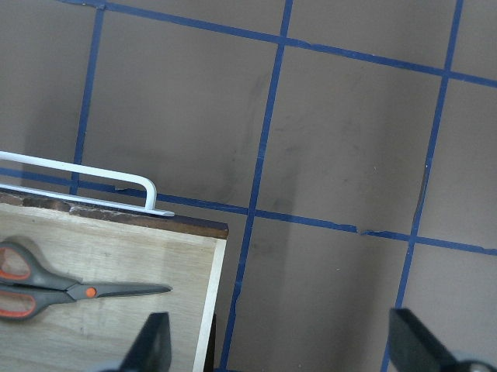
The scissors is how far from the camera? (in millimeters)
366 mm
What lateral offset separates the scissors from the gripper's fingertips? (in millimeters)
239 mm to the left
